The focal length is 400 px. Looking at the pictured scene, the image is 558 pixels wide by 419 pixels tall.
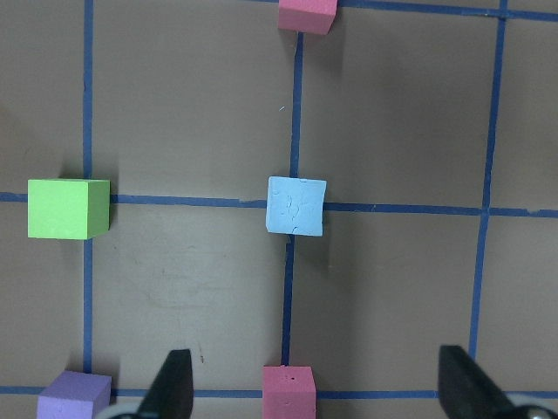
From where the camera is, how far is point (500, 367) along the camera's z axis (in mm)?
524

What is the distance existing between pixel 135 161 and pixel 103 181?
4.2 centimetres

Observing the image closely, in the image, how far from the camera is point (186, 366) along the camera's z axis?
0.137 m

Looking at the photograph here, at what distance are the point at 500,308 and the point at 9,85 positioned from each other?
2.135ft

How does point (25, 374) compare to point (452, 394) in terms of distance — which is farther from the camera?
point (25, 374)

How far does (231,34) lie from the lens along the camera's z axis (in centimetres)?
46.8

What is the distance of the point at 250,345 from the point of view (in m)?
0.502

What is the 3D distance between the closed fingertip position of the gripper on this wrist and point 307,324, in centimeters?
35.4

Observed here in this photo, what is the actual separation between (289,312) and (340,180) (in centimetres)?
17.4

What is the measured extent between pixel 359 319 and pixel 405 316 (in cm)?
5.9

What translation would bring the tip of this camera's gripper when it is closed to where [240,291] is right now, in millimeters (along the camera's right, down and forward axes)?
(-63, 42, 335)

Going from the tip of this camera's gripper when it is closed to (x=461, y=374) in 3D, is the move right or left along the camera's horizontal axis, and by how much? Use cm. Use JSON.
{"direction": "right", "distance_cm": 4.4}

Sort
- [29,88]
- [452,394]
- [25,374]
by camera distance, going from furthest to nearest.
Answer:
1. [25,374]
2. [29,88]
3. [452,394]

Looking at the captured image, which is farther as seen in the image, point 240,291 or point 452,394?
point 240,291

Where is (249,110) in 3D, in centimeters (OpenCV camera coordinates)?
(-3.7, -11.9, 47.7)

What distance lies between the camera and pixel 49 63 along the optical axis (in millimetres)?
459

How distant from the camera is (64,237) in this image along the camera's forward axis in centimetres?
41.8

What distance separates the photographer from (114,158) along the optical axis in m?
0.473

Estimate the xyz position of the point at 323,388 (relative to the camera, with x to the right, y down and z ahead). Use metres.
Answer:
(0.054, 0.225, 0.513)

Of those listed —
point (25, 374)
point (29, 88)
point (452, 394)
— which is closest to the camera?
point (452, 394)

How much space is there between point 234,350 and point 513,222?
0.384 metres

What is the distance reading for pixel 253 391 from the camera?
0.508 metres

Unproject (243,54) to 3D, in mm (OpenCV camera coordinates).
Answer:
(-44, -182, 471)

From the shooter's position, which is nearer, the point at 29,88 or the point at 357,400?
the point at 29,88

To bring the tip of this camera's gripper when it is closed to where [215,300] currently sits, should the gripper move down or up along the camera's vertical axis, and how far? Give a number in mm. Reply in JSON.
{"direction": "down", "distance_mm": 52}

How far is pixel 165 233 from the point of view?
484mm

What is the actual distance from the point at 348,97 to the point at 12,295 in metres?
0.465
